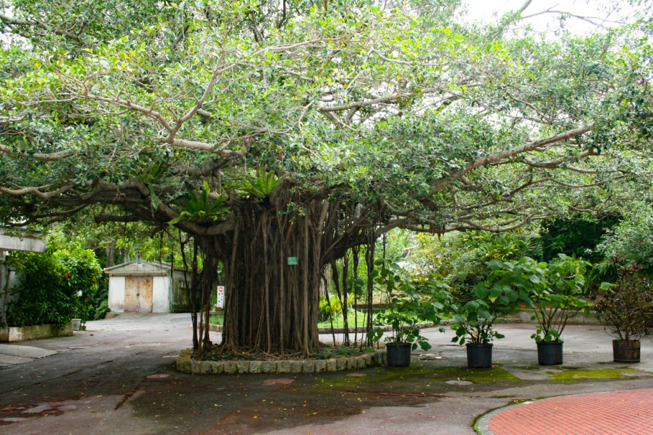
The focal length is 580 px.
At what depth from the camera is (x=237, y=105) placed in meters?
7.06

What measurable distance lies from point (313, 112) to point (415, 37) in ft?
6.64

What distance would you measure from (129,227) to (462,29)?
8806 millimetres

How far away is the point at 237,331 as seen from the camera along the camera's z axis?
1074 cm

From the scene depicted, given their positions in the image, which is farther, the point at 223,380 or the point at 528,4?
the point at 528,4

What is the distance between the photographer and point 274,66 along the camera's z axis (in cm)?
720

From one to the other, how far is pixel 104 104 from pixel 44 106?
26.8 inches

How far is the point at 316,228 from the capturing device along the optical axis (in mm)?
10320

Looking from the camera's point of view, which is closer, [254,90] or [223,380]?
[254,90]

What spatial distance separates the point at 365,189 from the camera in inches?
331

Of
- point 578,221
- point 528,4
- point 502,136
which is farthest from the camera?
point 578,221

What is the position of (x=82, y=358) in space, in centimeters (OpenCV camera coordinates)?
(-529, 306, 1255)

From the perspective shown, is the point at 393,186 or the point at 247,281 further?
the point at 247,281

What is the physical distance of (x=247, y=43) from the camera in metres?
6.56

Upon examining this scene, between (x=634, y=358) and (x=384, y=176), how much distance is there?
18.6ft

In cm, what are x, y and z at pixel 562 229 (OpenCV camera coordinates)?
(870, 46, 2134)

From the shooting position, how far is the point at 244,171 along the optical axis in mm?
11703

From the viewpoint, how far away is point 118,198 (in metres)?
8.95

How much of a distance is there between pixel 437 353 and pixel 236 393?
5.54m

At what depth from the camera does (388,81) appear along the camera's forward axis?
28.5ft

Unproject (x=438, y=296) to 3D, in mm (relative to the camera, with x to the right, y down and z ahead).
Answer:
(1845, 1309, 9555)

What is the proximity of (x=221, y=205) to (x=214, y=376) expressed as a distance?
2793 mm

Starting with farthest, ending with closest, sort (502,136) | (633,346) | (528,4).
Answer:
1. (528,4)
2. (633,346)
3. (502,136)
